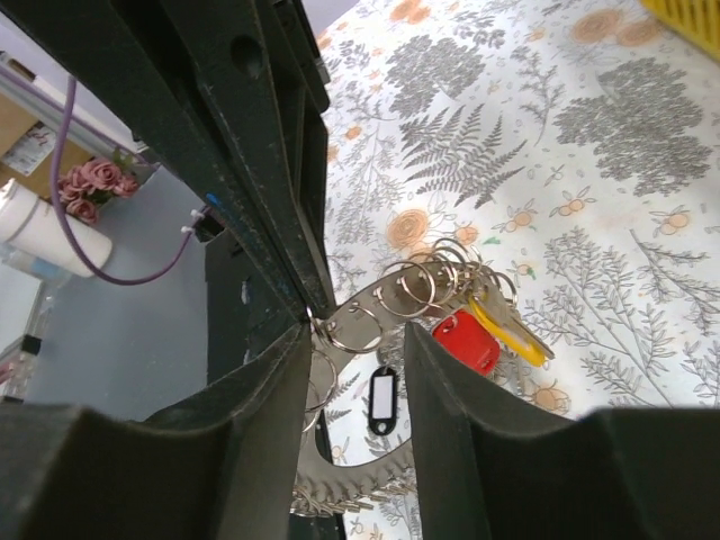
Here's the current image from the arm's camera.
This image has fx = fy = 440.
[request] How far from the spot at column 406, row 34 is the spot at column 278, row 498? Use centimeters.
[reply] The spot at column 278, row 498 and the spot at column 406, row 34 sit about 57.2 centimeters from each other.
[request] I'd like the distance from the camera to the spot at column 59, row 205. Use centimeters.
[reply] Relative to the camera, the spot at column 59, row 205 sits at a depth of 43.4 centimeters.
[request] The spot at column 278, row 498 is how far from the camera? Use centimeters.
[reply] The spot at column 278, row 498 sits 9.1 centimeters from the camera.
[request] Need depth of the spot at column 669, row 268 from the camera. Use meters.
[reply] Relative to the camera, the spot at column 669, row 268 sits at a depth of 0.254 meters.
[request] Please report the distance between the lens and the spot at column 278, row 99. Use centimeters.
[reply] The spot at column 278, row 99 lies at roughly 14.8 centimeters from the camera.
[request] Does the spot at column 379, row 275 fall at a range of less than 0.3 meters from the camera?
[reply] nope
